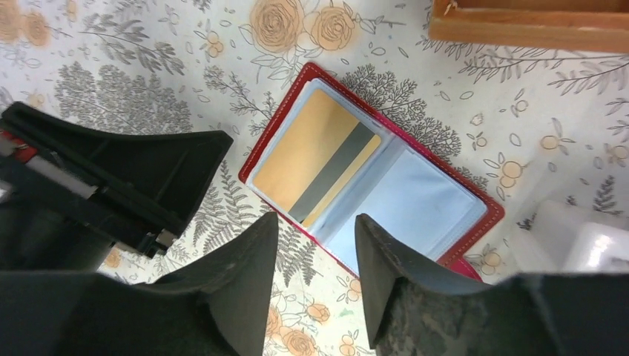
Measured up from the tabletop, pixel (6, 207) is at 12.8 cm.
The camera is 21.5 cm above the tabletop.
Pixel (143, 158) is 6.8 cm above the tabletop.
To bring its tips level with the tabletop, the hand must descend 8.2 cm.
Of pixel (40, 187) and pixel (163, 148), pixel (40, 187) is higher.
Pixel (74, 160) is 10.7 cm above the tabletop.
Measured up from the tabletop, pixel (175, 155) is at 5.0 cm.
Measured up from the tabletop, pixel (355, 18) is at 0.0 cm.
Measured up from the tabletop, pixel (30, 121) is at 11.4 cm.
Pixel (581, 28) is 4.9 cm above the tabletop.
